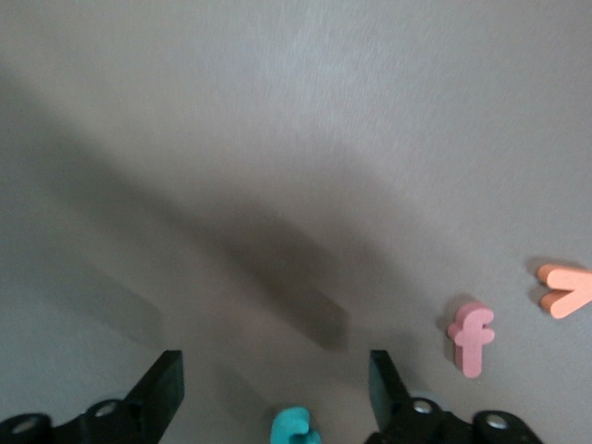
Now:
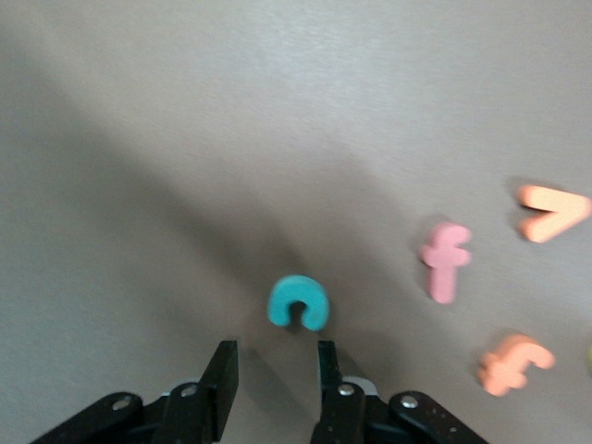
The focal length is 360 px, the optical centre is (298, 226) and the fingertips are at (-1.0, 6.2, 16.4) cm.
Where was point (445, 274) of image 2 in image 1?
[473, 352]
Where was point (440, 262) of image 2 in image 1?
[468, 341]
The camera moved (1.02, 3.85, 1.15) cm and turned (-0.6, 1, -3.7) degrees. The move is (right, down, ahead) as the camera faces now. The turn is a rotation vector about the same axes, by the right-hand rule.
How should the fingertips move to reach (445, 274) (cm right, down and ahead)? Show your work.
In image 1: (473, 352)
Lens distortion: small
Corrected for the turn = (473, 352) rotated by (0.6, -1, 3.7) degrees = (456, 357)
Shift in y = 357 - 274 = 83 px
Pixels from centre = 357 - 226 = 131 px
Depth = (focal length * move down - pixels from centre * move ahead) / shift = (360 * 3.85 - 131 * 1.15) / 83 = (1386 - 150.65) / 83 = 1235.35 / 83 = 14.9 cm
Right of the camera = (x - centre x) * depth / focal length = (445 - 298) * 14.9 / 360 = 6.1 cm
Down from the camera = (y - centre y) * depth / focal length = (274 - 226) * 14.9 / 360 = 2.0 cm
Offset = (right, down, depth) - fingertips = (6.1, 2.0, 14.9) - (-1.0, 6.2, 16.4) = (7.1, -4.2, -1.5) cm
Is that point where the fingertips would close? no
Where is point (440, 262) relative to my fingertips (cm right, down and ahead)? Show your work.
In image 1: (468, 341)
Lens distortion: small
Corrected for the turn = (468, 341) rotated by (0.6, -1, 3.7) degrees = (452, 346)
Shift in y = 346 - 262 = 84 px
Pixels from centre = 346 - 226 = 120 px
Depth = (focal length * move down - pixels from centre * move ahead) / shift = (360 * 3.85 - 120 * 1.15) / 84 = (1386 - 138) / 84 = 1248 / 84 = 14.9 cm
Right of the camera = (x - centre x) * depth / focal length = (440 - 298) * 14.9 / 360 = 5.9 cm
Down from the camera = (y - centre y) * depth / focal length = (262 - 226) * 14.9 / 360 = 1.5 cm
Offset = (right, down, depth) - fingertips = (5.9, 1.5, 14.9) - (-1.0, 6.2, 16.4) = (6.9, -4.7, -1.5) cm
Is that point where the fingertips would close? no
